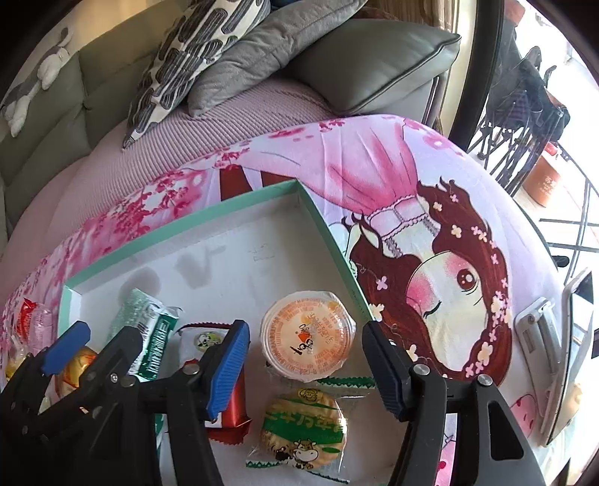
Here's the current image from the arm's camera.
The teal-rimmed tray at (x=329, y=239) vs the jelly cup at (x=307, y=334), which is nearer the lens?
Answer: The jelly cup
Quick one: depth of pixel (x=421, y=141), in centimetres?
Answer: 25.0 centimetres
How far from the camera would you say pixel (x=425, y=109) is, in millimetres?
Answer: 345 millimetres
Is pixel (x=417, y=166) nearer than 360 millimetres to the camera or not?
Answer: Yep
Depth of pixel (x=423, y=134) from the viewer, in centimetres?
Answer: 26.4 centimetres
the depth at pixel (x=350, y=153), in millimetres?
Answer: 240 millimetres
